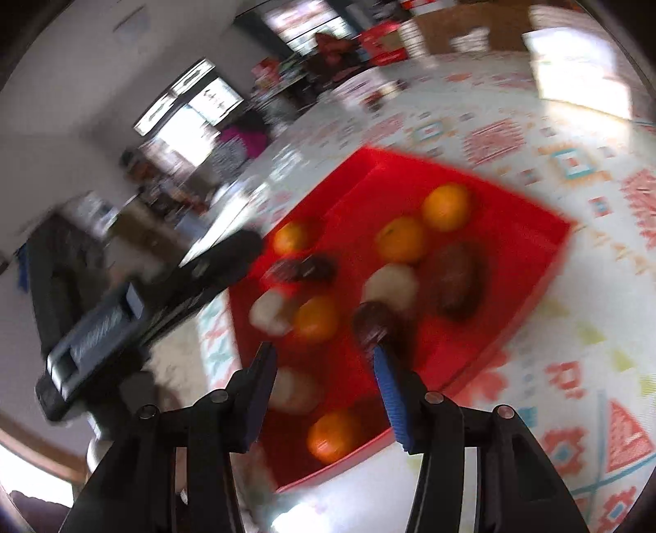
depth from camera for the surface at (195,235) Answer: About 47.1 centimetres.
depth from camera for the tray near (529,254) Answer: About 12.1 centimetres.
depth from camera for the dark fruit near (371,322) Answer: About 14.2 centimetres.
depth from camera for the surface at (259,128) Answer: About 95.0 centimetres.
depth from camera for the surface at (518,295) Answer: About 11.7 centimetres.
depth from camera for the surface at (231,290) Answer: About 27.6 centimetres.
